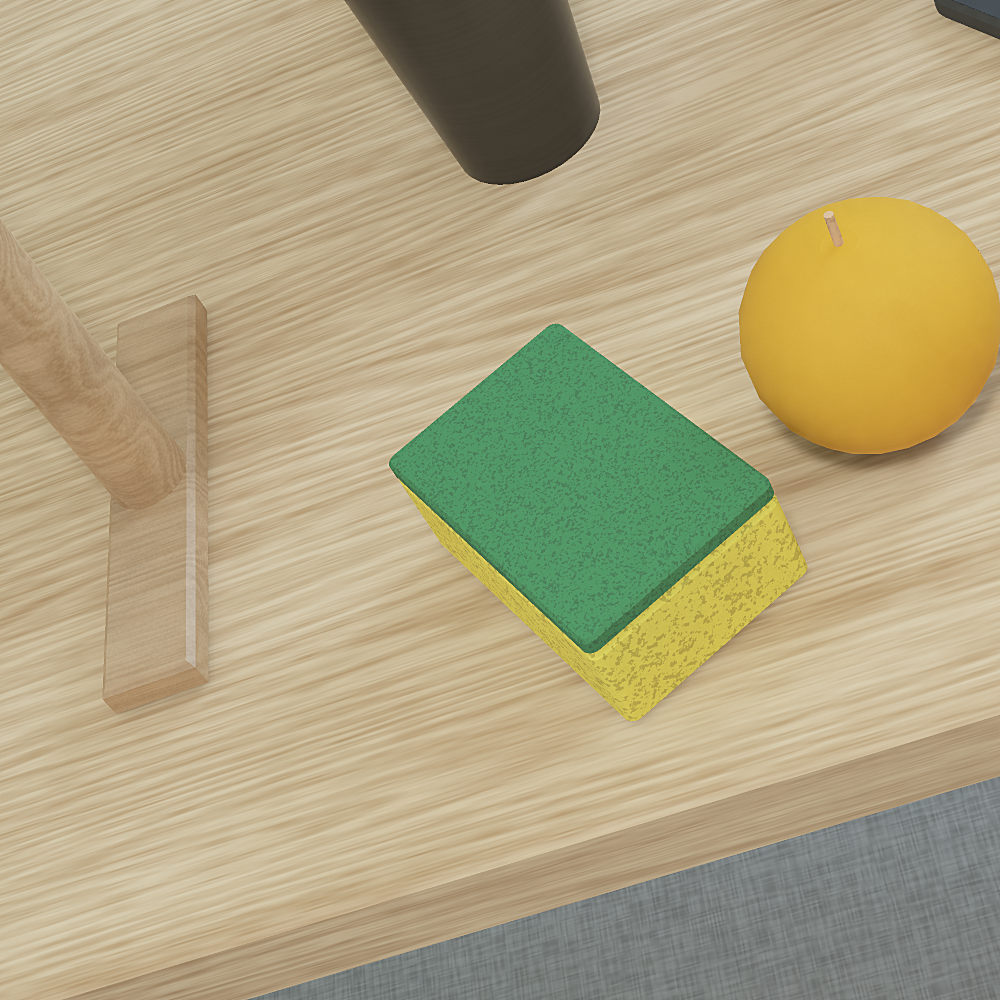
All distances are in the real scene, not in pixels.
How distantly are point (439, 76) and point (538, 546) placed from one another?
18.8 centimetres

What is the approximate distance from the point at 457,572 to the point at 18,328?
0.140 m

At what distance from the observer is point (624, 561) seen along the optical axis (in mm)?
488

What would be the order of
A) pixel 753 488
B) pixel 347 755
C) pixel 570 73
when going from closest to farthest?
pixel 753 488 → pixel 347 755 → pixel 570 73

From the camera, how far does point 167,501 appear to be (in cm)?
60.7

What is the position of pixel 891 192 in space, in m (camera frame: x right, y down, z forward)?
(0.116, -0.091, 0.588)

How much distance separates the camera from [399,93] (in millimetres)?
715

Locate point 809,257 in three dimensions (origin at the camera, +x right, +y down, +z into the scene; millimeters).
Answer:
(77, -61, 496)

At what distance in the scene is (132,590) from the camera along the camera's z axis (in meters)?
0.589

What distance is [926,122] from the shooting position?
0.601m

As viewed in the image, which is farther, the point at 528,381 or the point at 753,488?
the point at 528,381

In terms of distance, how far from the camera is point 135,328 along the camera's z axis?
66.8cm

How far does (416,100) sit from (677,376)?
140mm

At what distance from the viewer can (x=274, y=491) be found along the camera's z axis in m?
0.610

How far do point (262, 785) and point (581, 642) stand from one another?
0.113 metres

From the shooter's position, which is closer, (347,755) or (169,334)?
(347,755)

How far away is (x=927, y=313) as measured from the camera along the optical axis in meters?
0.483

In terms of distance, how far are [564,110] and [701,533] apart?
0.685 feet

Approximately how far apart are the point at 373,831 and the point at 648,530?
10.8cm

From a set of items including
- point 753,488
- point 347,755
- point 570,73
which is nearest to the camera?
point 753,488

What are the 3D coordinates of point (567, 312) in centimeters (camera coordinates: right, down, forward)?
(2.1, -5.8, 60.9)

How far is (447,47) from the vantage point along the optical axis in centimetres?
60.7
